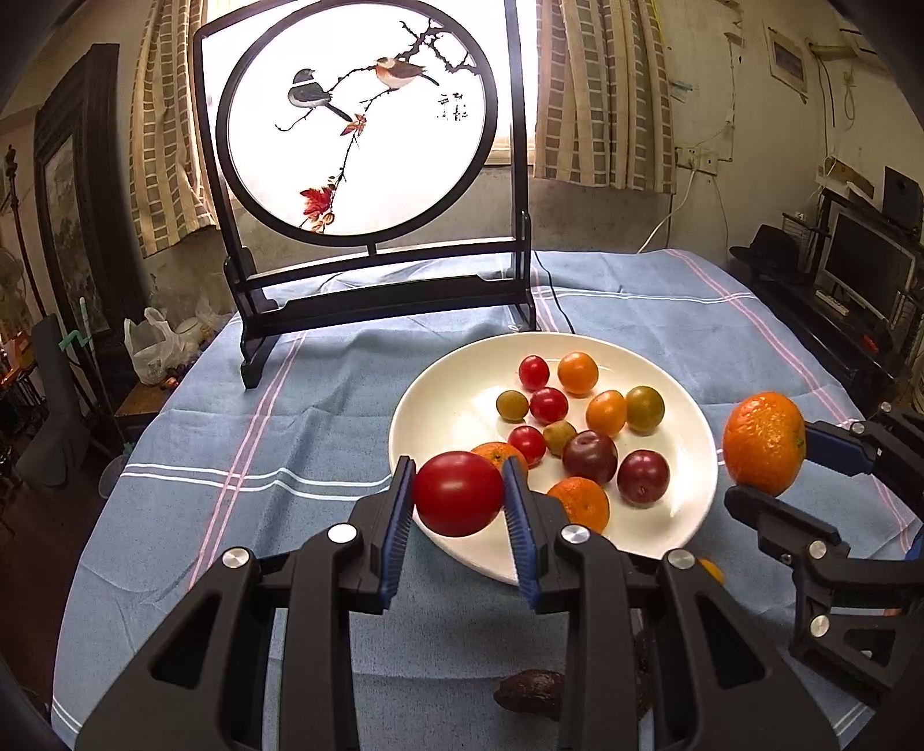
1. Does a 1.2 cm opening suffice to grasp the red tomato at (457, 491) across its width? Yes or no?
No.
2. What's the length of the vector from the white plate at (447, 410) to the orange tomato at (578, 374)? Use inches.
4.7 in.
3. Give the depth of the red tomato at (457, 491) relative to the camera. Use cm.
10.3 cm.
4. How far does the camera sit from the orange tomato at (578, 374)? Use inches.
12.0 in.
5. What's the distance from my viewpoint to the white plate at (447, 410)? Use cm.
30.4 cm.
